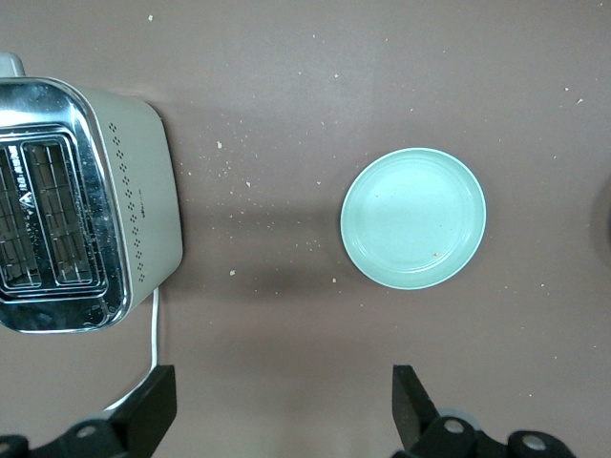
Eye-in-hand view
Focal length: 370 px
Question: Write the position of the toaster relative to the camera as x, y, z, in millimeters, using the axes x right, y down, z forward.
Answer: [-207, 7, 352]

